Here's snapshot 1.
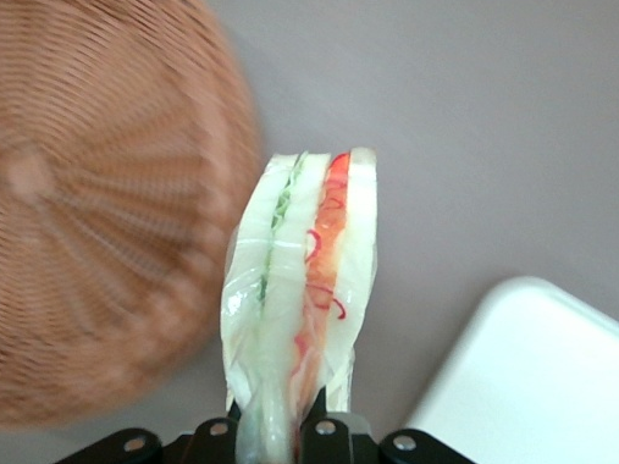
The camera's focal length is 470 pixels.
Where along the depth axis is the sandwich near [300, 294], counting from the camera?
About 14.1 cm.

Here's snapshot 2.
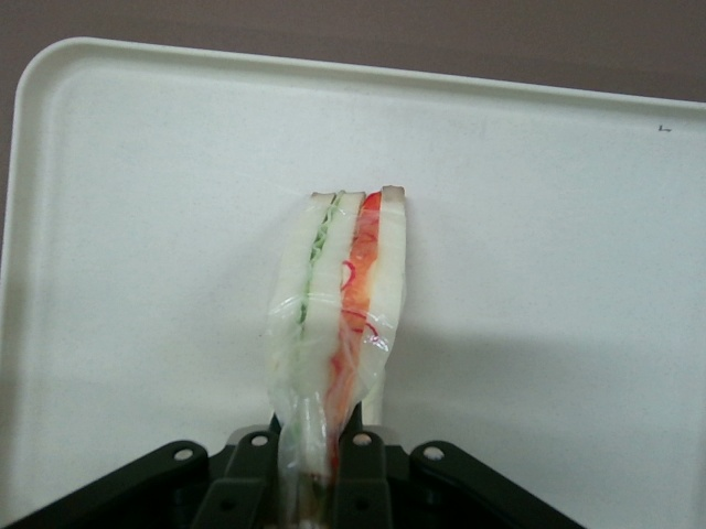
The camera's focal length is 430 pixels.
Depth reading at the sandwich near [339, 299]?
About 14.5 cm.

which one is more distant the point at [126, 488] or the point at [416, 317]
The point at [416, 317].

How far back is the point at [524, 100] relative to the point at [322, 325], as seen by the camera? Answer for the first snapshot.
About 16.6 cm.

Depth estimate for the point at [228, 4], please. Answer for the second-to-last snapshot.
About 30.0 cm.

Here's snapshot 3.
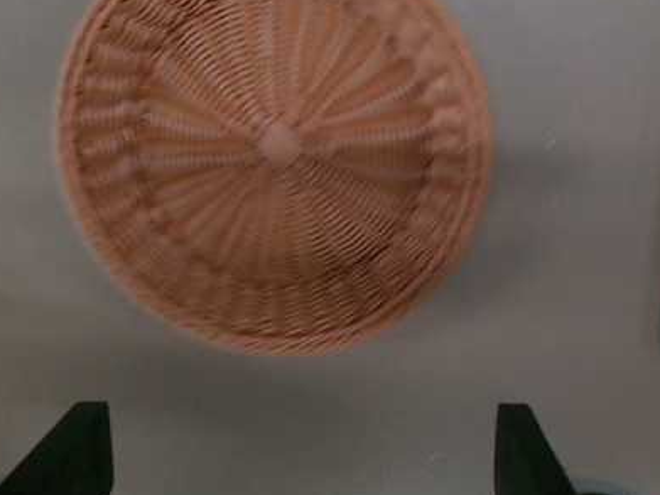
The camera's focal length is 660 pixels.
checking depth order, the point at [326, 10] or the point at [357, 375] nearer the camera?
The point at [326, 10].

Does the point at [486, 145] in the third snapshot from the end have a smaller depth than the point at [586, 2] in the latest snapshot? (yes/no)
Yes.

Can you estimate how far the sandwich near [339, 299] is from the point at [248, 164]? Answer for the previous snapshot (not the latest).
About 11.0 cm.

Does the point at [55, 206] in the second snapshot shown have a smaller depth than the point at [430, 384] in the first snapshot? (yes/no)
Yes.

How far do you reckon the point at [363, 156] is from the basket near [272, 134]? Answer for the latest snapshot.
About 6.8 cm.

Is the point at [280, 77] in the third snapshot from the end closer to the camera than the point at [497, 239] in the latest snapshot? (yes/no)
Yes.

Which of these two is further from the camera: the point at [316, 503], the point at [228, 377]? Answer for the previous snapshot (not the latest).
The point at [228, 377].

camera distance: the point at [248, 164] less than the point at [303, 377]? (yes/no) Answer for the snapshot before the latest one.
No.

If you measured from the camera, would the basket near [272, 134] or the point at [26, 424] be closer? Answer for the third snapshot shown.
The basket near [272, 134].

